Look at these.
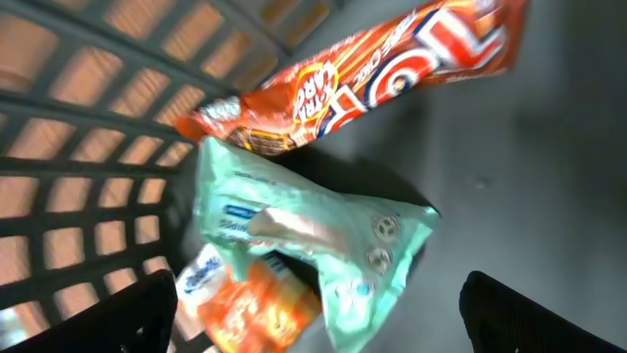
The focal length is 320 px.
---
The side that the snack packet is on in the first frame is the right.
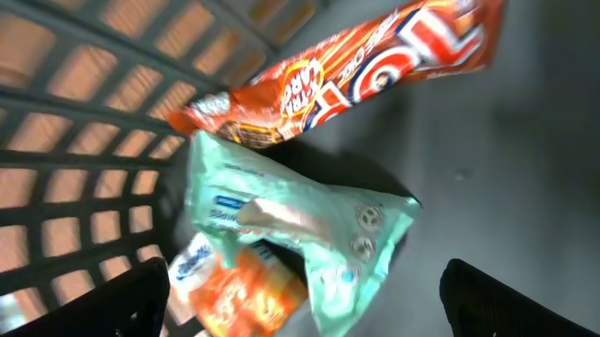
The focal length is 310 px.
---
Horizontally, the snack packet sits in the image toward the right.
